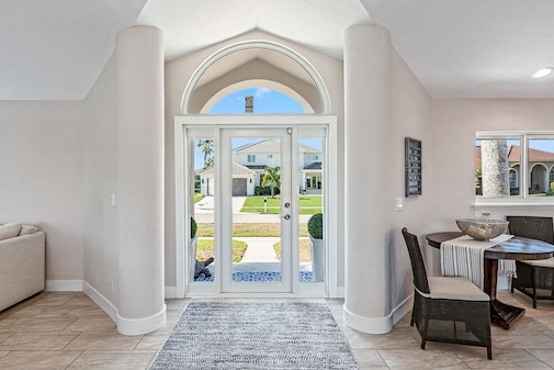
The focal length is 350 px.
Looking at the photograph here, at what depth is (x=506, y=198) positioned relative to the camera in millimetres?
4549

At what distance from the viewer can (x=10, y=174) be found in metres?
4.08

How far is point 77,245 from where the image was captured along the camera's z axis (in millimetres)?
4108

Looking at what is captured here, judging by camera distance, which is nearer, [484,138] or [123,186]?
[123,186]

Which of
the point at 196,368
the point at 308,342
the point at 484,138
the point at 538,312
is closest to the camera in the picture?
the point at 196,368

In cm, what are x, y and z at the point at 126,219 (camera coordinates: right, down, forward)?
(-134, 30, 305)

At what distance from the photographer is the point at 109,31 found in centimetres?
304

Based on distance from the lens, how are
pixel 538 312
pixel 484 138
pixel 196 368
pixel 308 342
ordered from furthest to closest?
pixel 484 138 > pixel 538 312 > pixel 308 342 > pixel 196 368

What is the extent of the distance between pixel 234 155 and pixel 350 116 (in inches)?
58.2

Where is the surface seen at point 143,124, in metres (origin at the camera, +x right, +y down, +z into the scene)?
(-1.20, -0.54, 3.05)

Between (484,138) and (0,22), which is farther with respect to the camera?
(484,138)

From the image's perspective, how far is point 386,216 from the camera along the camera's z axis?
3248mm

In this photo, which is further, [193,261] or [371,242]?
[193,261]

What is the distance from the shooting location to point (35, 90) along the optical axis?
3.85m

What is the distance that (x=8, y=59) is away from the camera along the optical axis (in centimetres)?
323

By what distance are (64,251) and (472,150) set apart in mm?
5092

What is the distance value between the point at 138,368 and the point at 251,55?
3.35m

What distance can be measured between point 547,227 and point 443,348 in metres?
2.32

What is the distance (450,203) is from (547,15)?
2120 millimetres

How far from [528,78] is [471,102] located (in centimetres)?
59

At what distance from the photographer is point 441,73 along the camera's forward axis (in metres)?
3.82

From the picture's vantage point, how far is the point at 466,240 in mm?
3406

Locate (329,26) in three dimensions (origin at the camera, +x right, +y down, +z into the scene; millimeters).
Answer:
(498, -1519, 3386)
